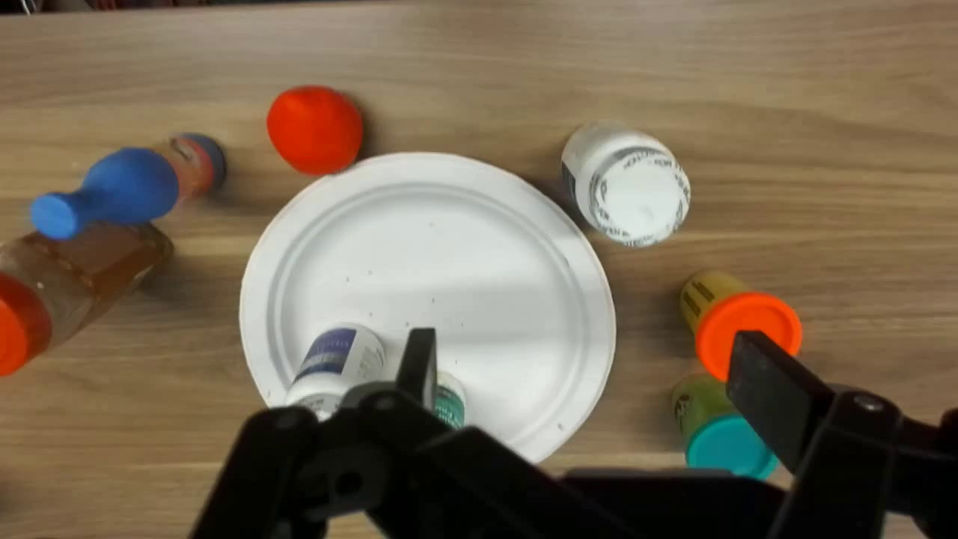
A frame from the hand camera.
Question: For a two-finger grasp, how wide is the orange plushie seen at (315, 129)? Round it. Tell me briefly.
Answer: The width of the orange plushie seen at (315, 129) is 5 cm.

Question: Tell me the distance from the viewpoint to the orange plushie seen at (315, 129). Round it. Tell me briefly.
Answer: The estimated depth of the orange plushie seen at (315, 129) from the camera is 26 cm.

